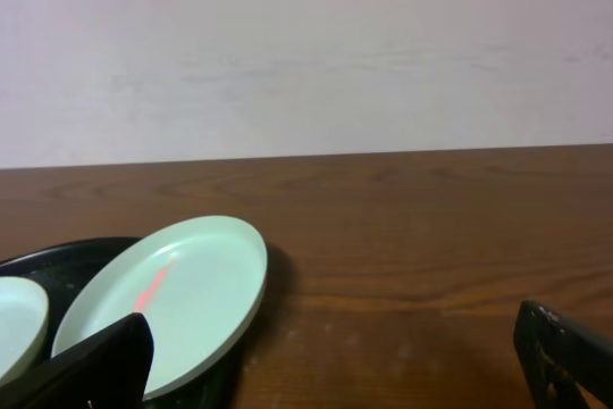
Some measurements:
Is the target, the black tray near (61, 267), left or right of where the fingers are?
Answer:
Left.
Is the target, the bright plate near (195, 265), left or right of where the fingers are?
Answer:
Left.
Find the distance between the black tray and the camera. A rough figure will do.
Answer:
41cm.
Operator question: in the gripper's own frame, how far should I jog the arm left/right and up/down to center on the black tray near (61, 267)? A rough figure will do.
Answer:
29cm left, 16cm down.
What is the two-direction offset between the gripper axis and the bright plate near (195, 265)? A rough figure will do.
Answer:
13cm left, 14cm down.
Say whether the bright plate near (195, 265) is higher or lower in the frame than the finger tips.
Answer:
Higher.
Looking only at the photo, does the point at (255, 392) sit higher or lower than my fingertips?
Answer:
Lower.
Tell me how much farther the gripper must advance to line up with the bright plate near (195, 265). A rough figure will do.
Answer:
23cm.
